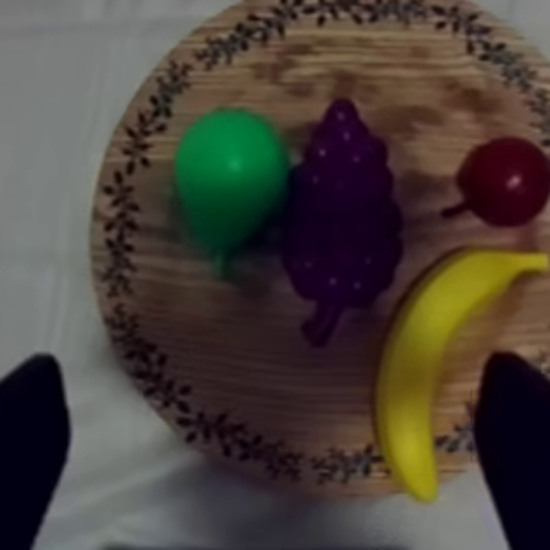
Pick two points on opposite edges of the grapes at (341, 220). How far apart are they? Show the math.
Real size ≈ 6.1 cm
Edge pixels: (281, 233), (398, 209)
Apparent size = √((398 - 281)² + (233 - 209)²) = 119 px
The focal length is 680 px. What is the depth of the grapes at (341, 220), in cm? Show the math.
Distance = focal length × real size / apparent size = 680 × 6.1 / 119 = 34.9 cm
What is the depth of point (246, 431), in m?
0.37
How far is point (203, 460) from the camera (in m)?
0.37
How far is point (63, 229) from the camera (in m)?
0.41
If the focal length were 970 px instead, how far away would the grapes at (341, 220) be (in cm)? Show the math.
Distance = focal length × real size / apparent size = 970 × 6.1 / 119 = 49.7 cm
